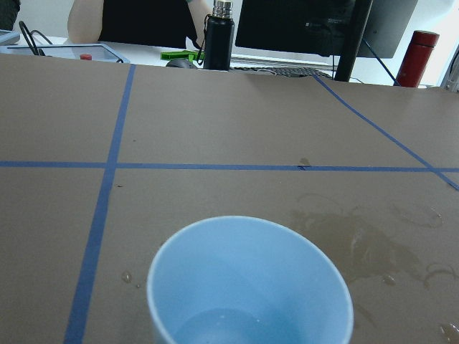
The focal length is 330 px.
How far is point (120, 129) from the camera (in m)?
0.414
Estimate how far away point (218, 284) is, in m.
0.179
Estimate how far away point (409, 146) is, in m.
0.493
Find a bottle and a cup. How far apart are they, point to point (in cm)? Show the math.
Bottle: pixel (220, 24), depth ~ 81.0 cm
Cup: pixel (241, 279), depth ~ 17.8 cm
Difference across the image ~ 41.8 cm
Depth difference = 81.0 - 17.8 = 63.2 cm
Distance = sqrt(difference across the image**2 + depth difference**2) = sqrt(41.8**2 + 63.2**2) = 75.8 cm
